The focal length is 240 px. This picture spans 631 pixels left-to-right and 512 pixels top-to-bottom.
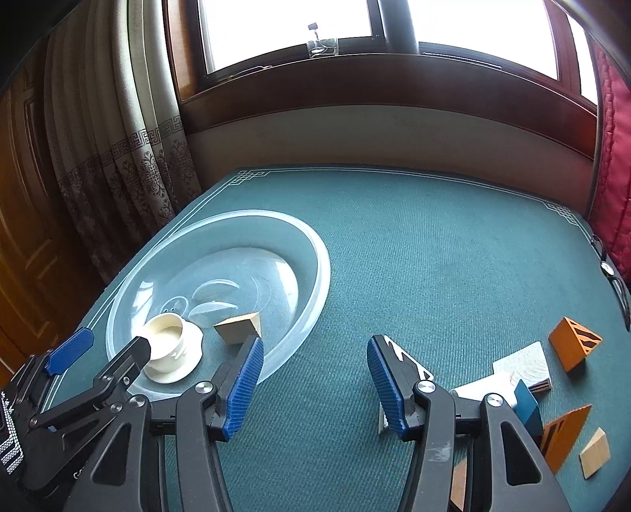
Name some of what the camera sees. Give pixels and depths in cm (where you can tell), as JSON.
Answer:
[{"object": "green worktop", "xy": [434, 256], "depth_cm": 22.2}, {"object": "loose blocks", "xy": [574, 349]}, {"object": "clear basin", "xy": [320, 272]}]

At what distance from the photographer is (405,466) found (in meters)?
0.102

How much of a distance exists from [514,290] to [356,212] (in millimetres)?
206

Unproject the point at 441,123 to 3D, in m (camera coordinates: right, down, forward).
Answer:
(0.234, -0.288, 0.342)

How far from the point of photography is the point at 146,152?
0.465 metres

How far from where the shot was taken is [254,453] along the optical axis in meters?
0.118

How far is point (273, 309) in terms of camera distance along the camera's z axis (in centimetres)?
20.1

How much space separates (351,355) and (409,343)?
4.3 centimetres

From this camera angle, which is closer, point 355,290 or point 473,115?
point 355,290

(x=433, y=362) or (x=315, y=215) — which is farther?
(x=315, y=215)

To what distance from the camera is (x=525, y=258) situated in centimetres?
20.0

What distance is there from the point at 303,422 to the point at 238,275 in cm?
15.8

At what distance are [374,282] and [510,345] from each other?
0.132m

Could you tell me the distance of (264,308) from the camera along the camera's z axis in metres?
0.203

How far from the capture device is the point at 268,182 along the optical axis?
0.412 metres

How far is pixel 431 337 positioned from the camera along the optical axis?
16.2 cm

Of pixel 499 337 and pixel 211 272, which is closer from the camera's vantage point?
pixel 499 337

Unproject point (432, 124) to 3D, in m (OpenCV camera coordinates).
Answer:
(0.218, -0.287, 0.351)
